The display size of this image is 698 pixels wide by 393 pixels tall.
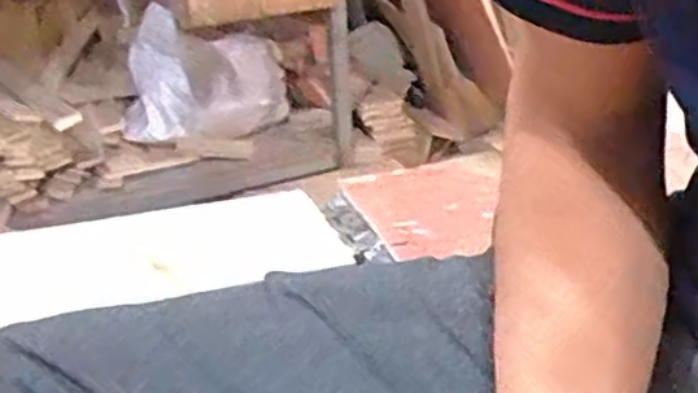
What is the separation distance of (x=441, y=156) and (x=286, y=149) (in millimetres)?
345

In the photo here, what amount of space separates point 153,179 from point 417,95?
57.1cm

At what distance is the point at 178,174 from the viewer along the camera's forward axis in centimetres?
135.4

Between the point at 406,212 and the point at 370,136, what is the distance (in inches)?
29.52

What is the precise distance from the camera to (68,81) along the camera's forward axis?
59.18 inches

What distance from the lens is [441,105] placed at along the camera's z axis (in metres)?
1.60

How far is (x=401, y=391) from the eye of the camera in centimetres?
39.5

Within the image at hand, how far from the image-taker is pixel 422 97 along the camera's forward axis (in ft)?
5.42

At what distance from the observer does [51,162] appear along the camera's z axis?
4.240 feet

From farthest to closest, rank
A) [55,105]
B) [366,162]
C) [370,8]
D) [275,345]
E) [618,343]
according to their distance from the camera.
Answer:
[370,8], [55,105], [366,162], [275,345], [618,343]

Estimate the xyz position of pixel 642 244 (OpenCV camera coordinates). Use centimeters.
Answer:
(14.1, 2.3, 37.4)

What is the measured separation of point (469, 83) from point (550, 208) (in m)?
1.26

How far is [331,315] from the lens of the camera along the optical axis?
1.384 feet

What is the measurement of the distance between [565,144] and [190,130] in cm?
107.1

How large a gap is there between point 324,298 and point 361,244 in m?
0.29

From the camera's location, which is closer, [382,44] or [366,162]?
[366,162]

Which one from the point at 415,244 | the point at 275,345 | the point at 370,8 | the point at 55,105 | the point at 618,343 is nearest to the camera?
the point at 618,343

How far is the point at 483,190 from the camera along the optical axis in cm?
75.1

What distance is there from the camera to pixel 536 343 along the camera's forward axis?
35.8 centimetres

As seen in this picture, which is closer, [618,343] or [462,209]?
[618,343]

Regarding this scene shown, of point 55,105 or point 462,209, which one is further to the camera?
point 55,105

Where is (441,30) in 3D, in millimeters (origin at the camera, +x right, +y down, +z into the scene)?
(175, -312, 1509)

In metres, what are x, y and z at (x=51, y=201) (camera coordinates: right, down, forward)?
(-0.472, 0.009, 1.309)
